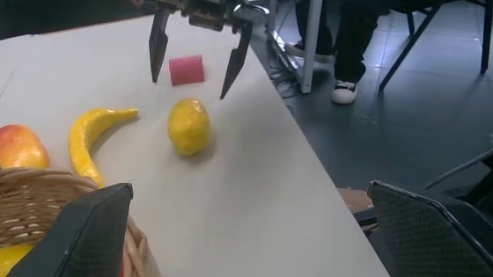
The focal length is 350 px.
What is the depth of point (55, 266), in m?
0.060
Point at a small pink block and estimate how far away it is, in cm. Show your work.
Position in the image: (187, 69)
Opposite edges: (170, 72), (203, 68)
Size in pixels = √((203 - 170)² + (72 - 68)²) = 33 px
True size ≈ 4.6 cm
Depth = focal length · true size / size in pixels = 350 · 4.6 / 33 = 48.8 cm
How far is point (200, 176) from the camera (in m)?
0.373
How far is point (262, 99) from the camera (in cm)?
46.4
